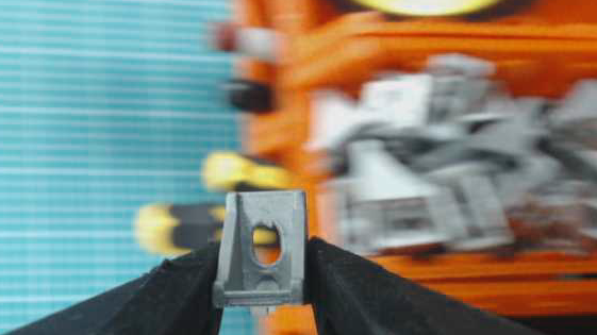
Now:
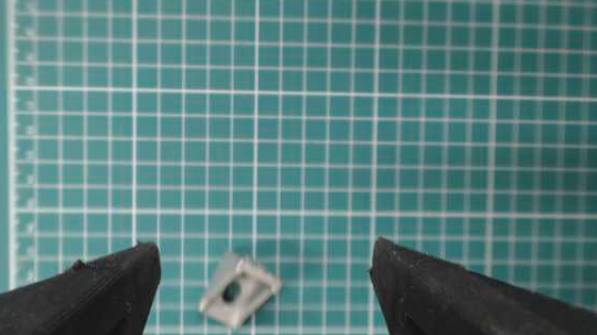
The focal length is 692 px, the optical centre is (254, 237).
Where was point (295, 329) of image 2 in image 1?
[56, 296]
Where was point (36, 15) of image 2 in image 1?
out of view
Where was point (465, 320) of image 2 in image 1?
on the gripper
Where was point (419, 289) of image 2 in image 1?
on the gripper
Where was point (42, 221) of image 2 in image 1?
out of view
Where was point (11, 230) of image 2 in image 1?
out of view
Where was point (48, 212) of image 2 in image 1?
out of view
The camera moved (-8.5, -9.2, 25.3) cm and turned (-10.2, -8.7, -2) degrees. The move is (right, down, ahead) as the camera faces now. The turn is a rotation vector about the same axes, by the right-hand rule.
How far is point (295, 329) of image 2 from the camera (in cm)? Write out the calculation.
In image 1: (56, 296)
Lens distortion: small
With the camera's turn undone = (56, 296) rotated by (10.2, 8.7, 2) degrees = (166, 167)
Shift in y = 167 - 329 = -162 px
Pixels from centre = 167 - 237 = -70 px
Depth = (focal length · move down - pixels from centre · move ahead) / shift = (692 · (-9.2) - (-70) · 25.3) / (-162) = (-6366.4 - (-1771)) / (-162) = -4595.4 / (-162) = 28.4 cm
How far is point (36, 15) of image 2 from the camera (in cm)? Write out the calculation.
In image 1: out of view, so can't triangulate
Depth ≈ 27.3 cm
